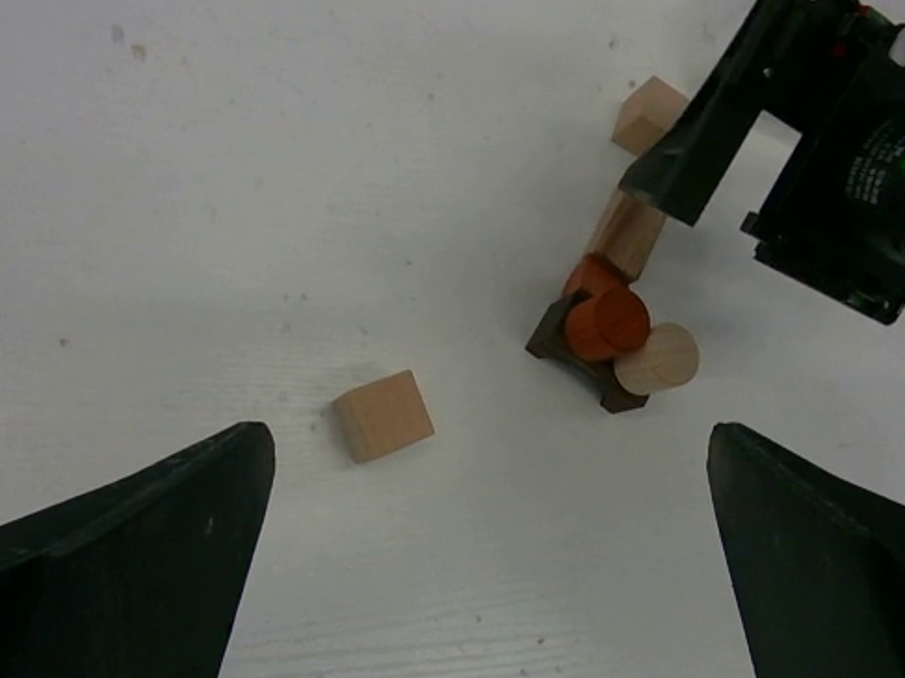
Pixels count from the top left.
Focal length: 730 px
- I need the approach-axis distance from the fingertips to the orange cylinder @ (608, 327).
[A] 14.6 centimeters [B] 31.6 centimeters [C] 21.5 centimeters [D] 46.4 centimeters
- A
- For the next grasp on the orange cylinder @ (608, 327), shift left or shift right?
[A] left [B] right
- B
